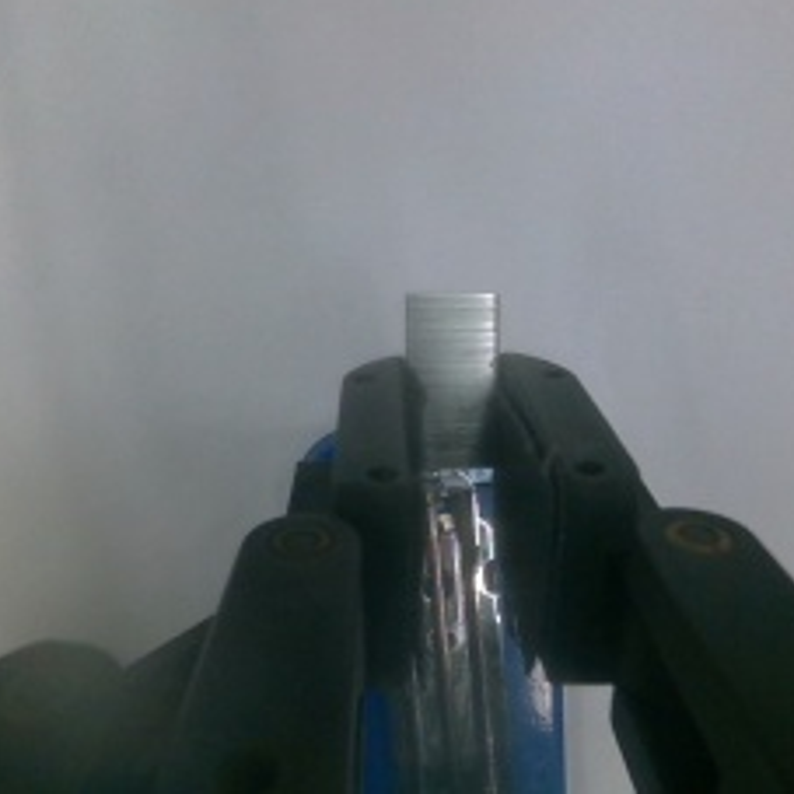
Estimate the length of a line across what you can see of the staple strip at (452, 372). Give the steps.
True size ≈ 2.4 cm
Edge pixels: (452, 295), (452, 466)
Size in the image = 466 - 295 = 171 px
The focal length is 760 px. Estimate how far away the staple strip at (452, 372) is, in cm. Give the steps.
Distance from the camera = focal length * true size / size in the image = 760 * 2.4 / 171 = 10.7 cm
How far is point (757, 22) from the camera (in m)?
0.183
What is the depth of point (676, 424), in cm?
18.4
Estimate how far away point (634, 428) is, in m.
0.184
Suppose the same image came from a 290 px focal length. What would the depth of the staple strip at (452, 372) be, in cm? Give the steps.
Distance from the camera = focal length * true size / size in the image = 290 * 2.4 / 171 = 4.1 cm
